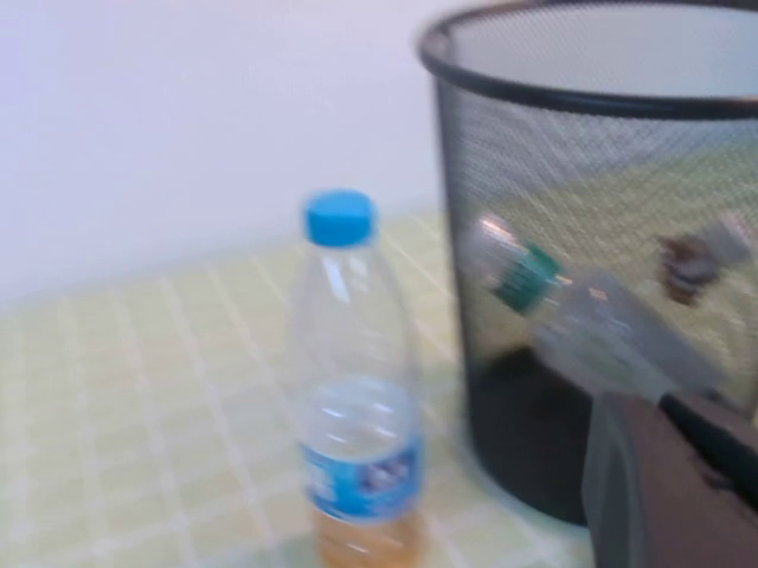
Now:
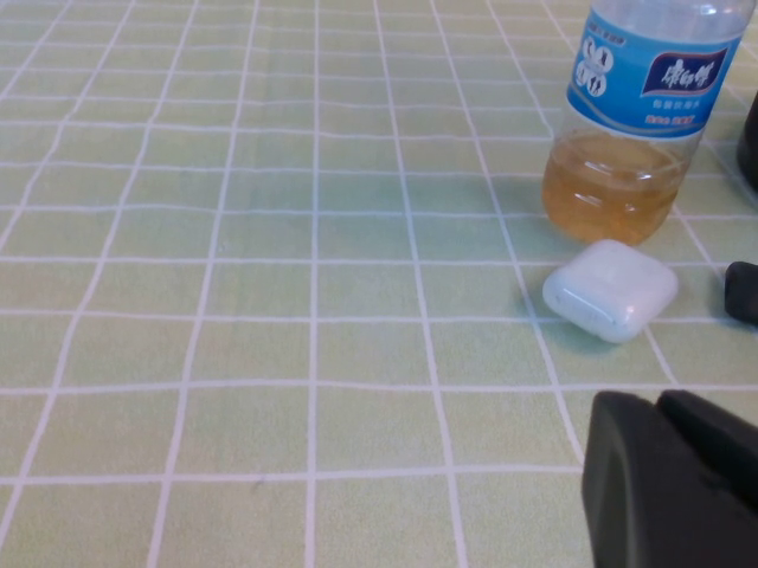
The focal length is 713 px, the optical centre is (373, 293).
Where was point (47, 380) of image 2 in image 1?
out of view
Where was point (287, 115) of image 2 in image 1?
[69, 531]
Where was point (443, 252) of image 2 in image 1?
out of view
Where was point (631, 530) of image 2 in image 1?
on the gripper
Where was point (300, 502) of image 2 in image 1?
out of view
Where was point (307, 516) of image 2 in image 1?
out of view
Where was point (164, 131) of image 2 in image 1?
out of view
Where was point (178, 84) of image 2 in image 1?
out of view
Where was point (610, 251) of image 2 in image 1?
out of view
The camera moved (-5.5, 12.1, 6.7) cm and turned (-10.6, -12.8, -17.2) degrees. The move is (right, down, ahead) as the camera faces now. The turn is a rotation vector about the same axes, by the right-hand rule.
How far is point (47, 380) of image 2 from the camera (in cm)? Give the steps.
In image 1: out of view, so can't triangulate
Depth by eye ≈ 26.9 cm
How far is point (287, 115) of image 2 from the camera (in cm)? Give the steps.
In image 1: (69, 531)
Lens distortion: small
Without the rotation = (69, 531) rotated by (10.6, 12.8, 17.2) degrees = (217, 315)
Disparity in y = 315 - 115 = 200 px
Pixels from centre = 315 - 293 = 22 px
Depth = (focal length * move down - pixels from centre * move ahead) / disparity = (713 * 12.1 - 22 * 6.7) / 200 = (8627.3 - 147.4) / 200 = 8479.9 / 200 = 42.4 cm
